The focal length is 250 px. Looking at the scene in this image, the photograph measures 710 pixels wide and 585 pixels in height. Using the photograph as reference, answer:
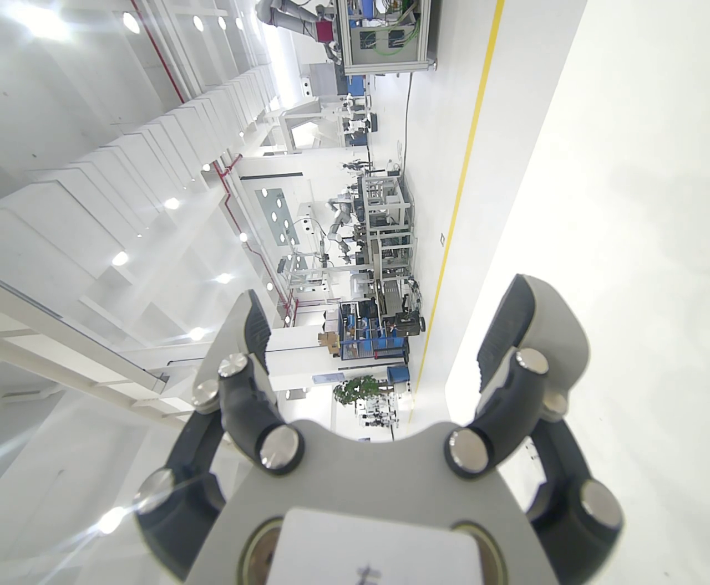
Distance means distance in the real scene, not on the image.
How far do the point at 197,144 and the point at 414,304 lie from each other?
445.9 cm

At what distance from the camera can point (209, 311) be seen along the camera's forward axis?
5074 mm

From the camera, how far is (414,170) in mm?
3827

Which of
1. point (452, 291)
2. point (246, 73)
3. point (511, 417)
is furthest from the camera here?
point (246, 73)

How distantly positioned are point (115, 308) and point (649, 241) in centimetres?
476.7

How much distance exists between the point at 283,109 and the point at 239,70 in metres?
1.027

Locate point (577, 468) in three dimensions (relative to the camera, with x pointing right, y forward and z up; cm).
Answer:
(5.5, 6.7, -5.3)

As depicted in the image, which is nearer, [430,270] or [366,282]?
[430,270]

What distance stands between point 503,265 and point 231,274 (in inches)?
248.33

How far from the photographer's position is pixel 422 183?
134.29 inches

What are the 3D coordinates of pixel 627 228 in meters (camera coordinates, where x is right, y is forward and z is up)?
(0.213, 0.210, 0.038)

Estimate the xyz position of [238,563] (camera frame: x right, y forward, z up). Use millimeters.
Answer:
(-25, 44, -52)

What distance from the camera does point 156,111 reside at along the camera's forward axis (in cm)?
392.9

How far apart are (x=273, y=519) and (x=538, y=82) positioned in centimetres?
176.9

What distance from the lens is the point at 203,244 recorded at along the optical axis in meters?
4.907

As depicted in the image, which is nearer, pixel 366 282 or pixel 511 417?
pixel 511 417

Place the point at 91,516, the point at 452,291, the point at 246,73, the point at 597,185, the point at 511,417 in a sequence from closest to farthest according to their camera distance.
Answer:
the point at 511,417
the point at 597,185
the point at 452,291
the point at 91,516
the point at 246,73

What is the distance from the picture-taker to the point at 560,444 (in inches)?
2.82

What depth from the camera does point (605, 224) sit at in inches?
8.98

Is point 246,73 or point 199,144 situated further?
point 246,73

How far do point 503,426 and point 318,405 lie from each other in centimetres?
775.4

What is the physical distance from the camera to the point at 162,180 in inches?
134.22

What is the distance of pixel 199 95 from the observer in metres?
4.374
